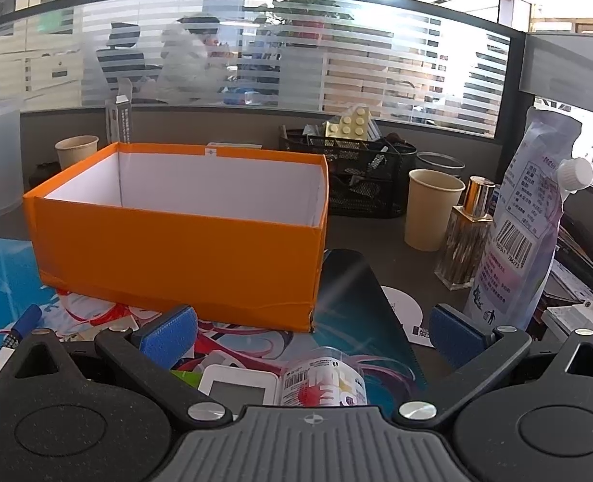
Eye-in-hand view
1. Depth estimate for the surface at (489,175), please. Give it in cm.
61.2
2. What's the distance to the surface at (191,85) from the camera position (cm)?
54.5
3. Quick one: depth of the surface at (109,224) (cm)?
26.7
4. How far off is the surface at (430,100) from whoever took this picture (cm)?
55.8
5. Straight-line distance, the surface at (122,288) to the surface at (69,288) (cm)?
7.1
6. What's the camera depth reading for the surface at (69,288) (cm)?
30.8
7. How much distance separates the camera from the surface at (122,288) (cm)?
29.9
